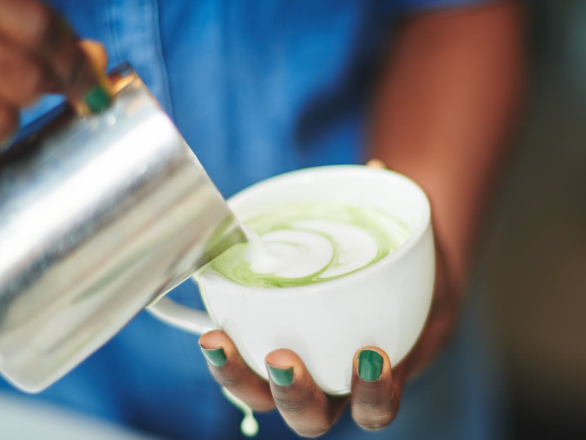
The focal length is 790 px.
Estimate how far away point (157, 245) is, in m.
0.283
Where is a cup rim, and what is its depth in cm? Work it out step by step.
Pixel: (360, 271)
Endpoints: (198, 274), (429, 205)
Apparent size = √((429 − 198)² + (274 − 205)²) = 241 px
Real size ≈ 9.8 cm
Depth = focal length × real size / apparent size = 790 × 9.8 / 241 = 32.1 cm
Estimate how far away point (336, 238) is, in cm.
36.9
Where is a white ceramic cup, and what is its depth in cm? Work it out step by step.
Pixel: (332, 301)
Endpoints: (192, 332), (429, 228)
Apparent size = √((429 − 192)² + (332 − 228)²) = 259 px
Real size ≈ 10.3 cm
Depth = focal length × real size / apparent size = 790 × 10.3 / 259 = 31.4 cm
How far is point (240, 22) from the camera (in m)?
0.437
